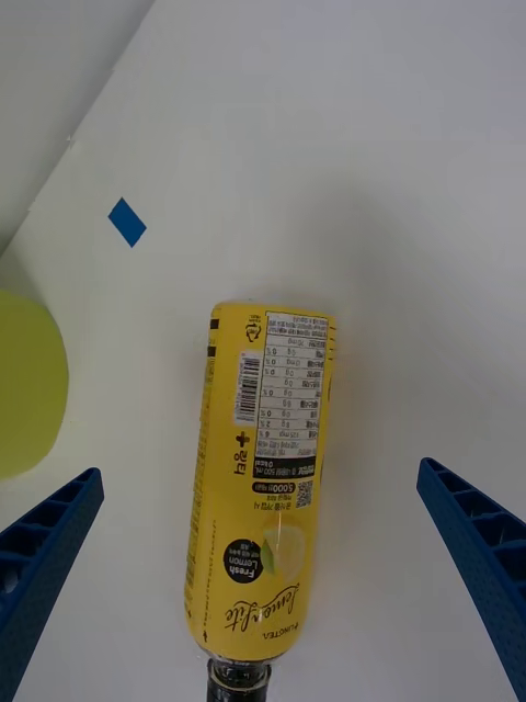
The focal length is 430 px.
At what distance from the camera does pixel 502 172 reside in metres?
0.207

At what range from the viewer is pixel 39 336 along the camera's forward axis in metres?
0.324

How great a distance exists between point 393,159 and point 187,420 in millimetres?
196

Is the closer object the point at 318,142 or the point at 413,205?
the point at 413,205

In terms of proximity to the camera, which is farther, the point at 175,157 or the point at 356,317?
the point at 175,157

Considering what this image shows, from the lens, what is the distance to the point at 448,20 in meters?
0.223

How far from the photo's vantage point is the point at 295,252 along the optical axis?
0.254 meters

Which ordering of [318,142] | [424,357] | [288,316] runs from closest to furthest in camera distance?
[288,316] → [424,357] → [318,142]

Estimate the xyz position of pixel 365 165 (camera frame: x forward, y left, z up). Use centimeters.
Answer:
(23.8, -5.9, 10.5)

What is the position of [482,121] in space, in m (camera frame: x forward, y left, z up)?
(0.212, -0.112, 0.116)

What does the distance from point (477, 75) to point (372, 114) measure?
0.174 ft

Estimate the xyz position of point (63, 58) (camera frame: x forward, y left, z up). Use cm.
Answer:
(32.0, 14.7, 22.2)

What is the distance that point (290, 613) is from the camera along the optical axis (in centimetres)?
19.4

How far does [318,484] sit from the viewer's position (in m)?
0.206

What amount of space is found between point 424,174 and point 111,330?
0.754 feet

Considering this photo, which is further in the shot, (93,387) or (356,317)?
(93,387)

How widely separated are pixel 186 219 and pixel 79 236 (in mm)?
105

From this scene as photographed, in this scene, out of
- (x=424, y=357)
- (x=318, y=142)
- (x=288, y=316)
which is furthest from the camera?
(x=318, y=142)

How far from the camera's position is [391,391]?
223 millimetres

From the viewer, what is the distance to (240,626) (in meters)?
0.187

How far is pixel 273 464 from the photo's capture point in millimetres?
188

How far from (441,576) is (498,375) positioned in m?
0.101

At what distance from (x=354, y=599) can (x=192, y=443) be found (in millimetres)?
129
